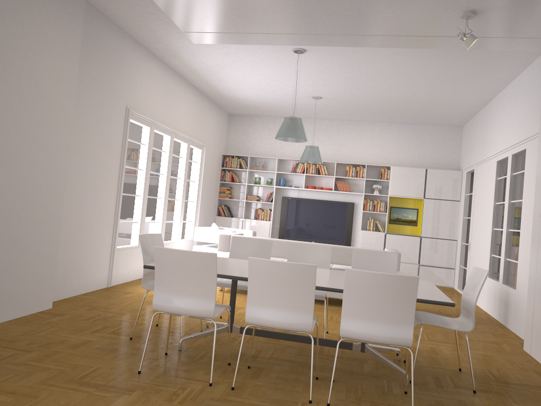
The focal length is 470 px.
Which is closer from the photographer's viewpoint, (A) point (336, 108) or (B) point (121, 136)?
(B) point (121, 136)

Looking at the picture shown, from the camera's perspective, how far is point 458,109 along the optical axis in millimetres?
8900

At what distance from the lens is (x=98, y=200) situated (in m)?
6.05

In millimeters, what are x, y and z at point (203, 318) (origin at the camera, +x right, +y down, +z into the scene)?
(-484, 907, 3393)

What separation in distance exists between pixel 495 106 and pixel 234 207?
599 cm

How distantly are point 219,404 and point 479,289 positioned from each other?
216 cm

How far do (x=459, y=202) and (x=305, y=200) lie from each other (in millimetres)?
3313

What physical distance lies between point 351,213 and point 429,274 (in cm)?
208

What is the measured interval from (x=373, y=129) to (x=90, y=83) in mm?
6793

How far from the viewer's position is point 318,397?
10.7 ft

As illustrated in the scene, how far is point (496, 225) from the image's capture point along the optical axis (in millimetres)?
7287

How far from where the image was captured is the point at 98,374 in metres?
3.29

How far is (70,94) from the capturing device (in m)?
5.02

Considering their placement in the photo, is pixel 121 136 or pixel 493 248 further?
pixel 493 248

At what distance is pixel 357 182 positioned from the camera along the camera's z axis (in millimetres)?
10644

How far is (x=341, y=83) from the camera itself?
7871mm

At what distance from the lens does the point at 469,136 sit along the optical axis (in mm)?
9572

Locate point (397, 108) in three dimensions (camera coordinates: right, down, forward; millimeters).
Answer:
(2500, -1673, 9217)

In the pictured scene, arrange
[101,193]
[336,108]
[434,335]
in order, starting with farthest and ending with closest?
1. [336,108]
2. [101,193]
3. [434,335]

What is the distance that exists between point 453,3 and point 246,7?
2.01m

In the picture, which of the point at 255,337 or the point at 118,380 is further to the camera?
the point at 255,337

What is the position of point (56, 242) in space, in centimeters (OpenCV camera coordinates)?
(-229, 53, 501)

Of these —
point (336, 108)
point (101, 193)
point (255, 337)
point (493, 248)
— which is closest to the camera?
point (255, 337)
